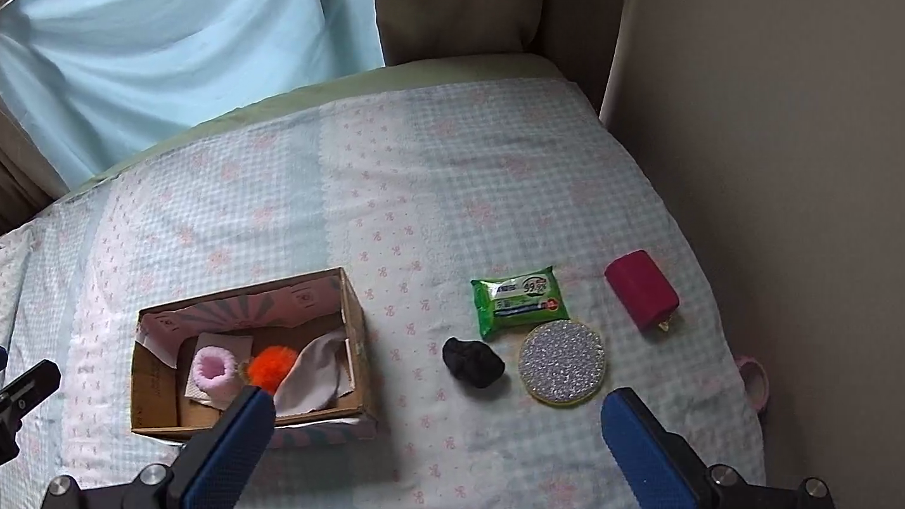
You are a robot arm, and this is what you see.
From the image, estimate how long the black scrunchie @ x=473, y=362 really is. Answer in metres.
0.076 m.
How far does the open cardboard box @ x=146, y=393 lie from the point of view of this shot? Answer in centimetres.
Close to 39.6 cm.
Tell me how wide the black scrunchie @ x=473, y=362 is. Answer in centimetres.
5.4 cm or so.
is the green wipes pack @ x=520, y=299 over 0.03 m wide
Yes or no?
yes
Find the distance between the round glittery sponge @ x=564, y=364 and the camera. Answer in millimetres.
It's 442 mm away.
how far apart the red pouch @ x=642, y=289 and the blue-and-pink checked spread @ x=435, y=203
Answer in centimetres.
32.9 cm
